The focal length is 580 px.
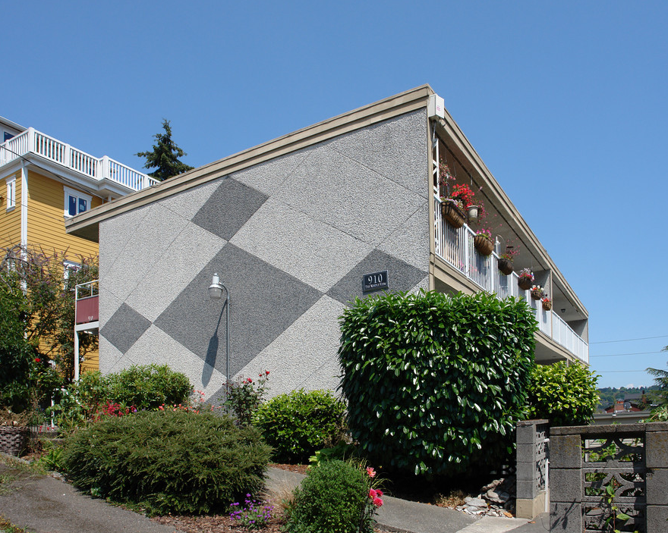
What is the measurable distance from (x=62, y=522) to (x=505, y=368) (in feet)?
17.7

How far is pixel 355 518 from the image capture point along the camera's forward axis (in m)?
5.65

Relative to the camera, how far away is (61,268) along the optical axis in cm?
1660

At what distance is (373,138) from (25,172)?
14.2 m

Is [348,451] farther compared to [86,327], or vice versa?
[86,327]

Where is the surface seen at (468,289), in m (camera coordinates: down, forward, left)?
(0.42, 10.71, -2.49)

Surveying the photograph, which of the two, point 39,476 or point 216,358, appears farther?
point 216,358

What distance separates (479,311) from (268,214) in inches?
202

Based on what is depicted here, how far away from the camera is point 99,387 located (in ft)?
35.4

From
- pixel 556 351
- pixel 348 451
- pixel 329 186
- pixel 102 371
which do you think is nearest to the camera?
pixel 348 451

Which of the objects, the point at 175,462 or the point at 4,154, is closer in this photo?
the point at 175,462

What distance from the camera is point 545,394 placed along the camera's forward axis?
28.1ft

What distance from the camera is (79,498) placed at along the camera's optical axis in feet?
21.8

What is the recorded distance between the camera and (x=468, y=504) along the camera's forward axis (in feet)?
23.8

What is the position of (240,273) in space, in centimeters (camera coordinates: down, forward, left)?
(13, 1142, 185)

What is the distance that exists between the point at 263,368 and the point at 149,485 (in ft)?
14.5

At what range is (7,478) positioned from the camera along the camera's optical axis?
23.2 ft

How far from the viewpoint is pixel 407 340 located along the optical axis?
7444 millimetres

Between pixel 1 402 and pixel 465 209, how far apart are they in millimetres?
9168

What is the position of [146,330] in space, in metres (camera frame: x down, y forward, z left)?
(1.41, 12.70, 4.12)

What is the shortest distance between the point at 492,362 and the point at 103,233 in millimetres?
10537

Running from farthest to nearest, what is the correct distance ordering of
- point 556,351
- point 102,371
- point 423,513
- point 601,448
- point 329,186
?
1. point 556,351
2. point 102,371
3. point 329,186
4. point 423,513
5. point 601,448

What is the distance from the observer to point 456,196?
35.7ft
